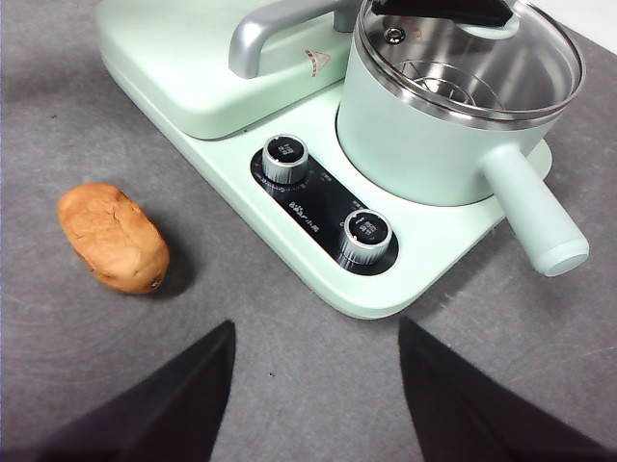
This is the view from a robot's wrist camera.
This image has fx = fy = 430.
1. what is distance of the potato to the camera
1: 6.2 in
2: 3.3 in
3: 11.6 in
3
2. The steamer handle located at (555, 245) or the lid located at (168, 47), which one's closer?
1: the lid
2: the steamer handle
2
3. The potato — how long is it?
1: 5.3 in
2: 3.6 in
2
4. The steamer handle located at (555, 245): how long?
1: 1.8 in
2: 6.3 in
3: 11.7 in
4: 3.3 in
4
